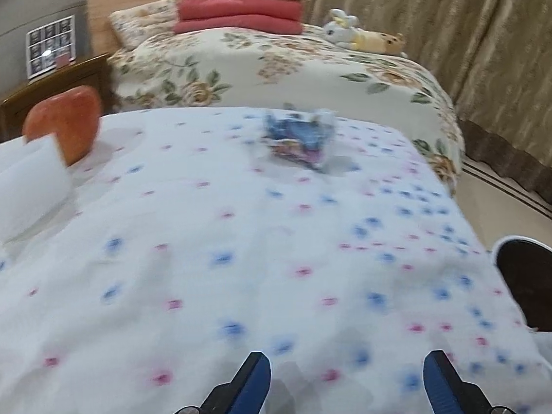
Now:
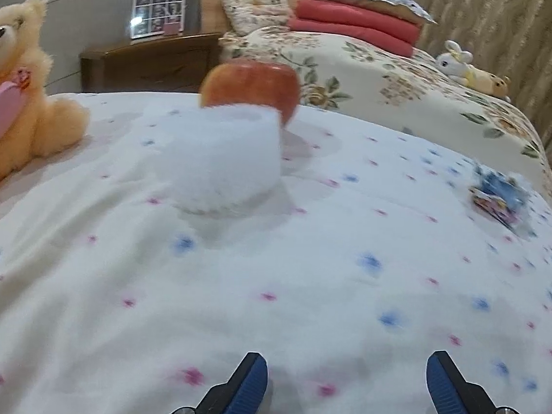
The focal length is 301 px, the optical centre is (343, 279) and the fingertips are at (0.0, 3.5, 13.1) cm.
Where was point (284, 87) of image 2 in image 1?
[73, 111]
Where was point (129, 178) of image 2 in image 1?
out of view
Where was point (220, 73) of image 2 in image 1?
[33, 112]
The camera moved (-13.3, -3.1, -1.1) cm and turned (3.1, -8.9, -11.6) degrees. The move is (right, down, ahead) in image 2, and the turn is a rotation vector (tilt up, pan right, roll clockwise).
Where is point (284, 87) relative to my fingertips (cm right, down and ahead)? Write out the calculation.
Match in image 1: (73, 111)
Lens distortion: too large to triangulate
Estimated depth ≈ 20.3 cm
Right of the camera ≈ -4.8 cm
Down from the camera ≈ -15.4 cm
From the fingertips = (right, down, depth) - fingertips = (-4.8, -15.4, 20.3) - (0.0, 3.5, 13.1) = (-4.8, -18.9, 7.2) cm
If I closed now, would that point be between the fingertips? no
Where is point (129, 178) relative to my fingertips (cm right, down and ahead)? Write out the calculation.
Match in image 1: out of view, so can't triangulate
Estimated depth ≈ 17.6 cm
Right of the camera ≈ -16.2 cm
Down from the camera ≈ -7.6 cm
From the fingertips = (right, down, depth) - fingertips = (-16.2, -7.6, 17.6) - (0.0, 3.5, 13.1) = (-16.2, -11.1, 4.5) cm
If I closed now, would that point be between the fingertips? no
